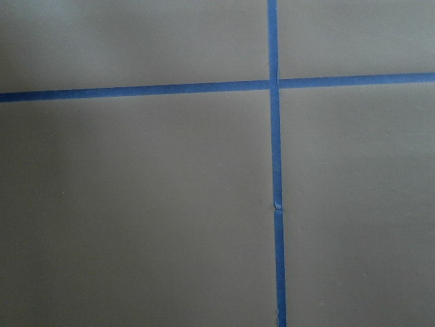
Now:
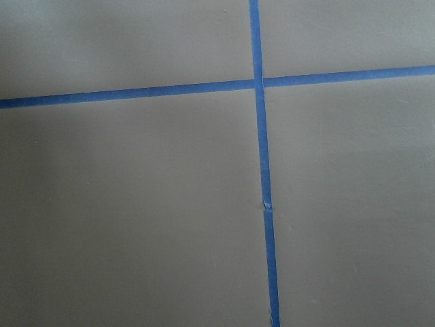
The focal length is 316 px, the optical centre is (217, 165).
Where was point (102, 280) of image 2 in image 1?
[112, 274]
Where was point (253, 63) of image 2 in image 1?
[269, 64]
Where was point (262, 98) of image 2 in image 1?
[276, 99]
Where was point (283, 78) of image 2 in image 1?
[298, 79]
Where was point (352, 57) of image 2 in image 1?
[369, 61]
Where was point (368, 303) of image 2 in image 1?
[376, 308]
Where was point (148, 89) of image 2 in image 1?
[163, 87]
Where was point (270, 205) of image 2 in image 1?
[280, 206]
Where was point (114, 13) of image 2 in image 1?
[133, 10]
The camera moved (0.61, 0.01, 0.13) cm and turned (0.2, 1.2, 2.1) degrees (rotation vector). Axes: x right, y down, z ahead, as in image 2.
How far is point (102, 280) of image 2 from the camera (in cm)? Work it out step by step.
Match in image 1: (112, 274)
Lens distortion: small
Corrected for the turn = (112, 274) rotated by (-0.2, -1.2, -2.1) degrees = (109, 280)
Shift in x = 109 - 102 = 7 px, too small to triangulate
Depth by eye ~ 35.8 cm
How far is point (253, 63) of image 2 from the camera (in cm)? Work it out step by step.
Match in image 1: (269, 64)
Lens distortion: small
Corrected for the turn = (269, 64) rotated by (-0.2, -1.2, -2.1) degrees = (258, 64)
Shift in x = 258 - 253 = 5 px, too small to triangulate
Depth by eye ~ 34.4 cm
